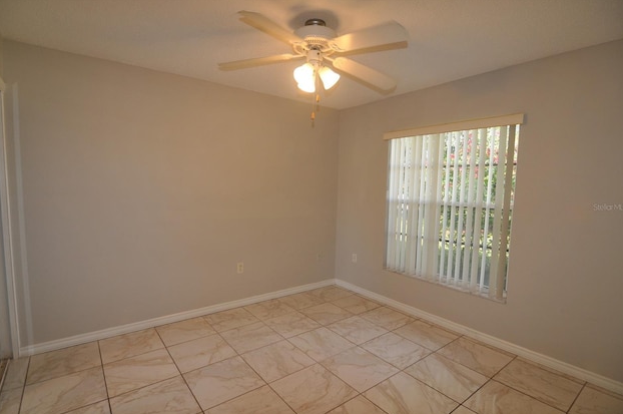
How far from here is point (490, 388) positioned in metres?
2.10

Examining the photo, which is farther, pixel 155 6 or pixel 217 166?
pixel 217 166

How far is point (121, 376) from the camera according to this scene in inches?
83.4

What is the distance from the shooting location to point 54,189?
235 centimetres

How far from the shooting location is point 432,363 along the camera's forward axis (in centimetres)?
238

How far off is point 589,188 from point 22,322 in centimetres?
428

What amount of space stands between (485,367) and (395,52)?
2.47m

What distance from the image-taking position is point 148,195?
274 centimetres

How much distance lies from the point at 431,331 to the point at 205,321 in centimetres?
219

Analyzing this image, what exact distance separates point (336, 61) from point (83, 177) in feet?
7.18

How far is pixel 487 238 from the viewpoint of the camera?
2688 millimetres

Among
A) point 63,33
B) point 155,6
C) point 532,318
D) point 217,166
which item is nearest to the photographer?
point 155,6

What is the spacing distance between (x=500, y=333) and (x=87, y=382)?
10.5 feet

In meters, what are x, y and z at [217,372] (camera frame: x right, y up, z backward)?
(-0.68, -1.20, -2.20)

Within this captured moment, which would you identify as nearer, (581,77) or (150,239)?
(581,77)

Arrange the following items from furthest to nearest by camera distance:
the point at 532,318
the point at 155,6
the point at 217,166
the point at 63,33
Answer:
the point at 217,166
the point at 532,318
the point at 63,33
the point at 155,6

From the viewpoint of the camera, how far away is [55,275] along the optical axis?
2391 mm

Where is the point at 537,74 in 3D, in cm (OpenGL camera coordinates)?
(175, 102, -237)

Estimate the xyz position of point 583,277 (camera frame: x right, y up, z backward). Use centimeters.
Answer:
(194, -50, -219)

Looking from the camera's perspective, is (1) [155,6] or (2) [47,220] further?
(2) [47,220]

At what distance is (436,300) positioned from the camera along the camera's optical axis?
307 centimetres

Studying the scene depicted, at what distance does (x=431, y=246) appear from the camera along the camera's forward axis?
311cm

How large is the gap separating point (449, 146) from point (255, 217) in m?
2.12
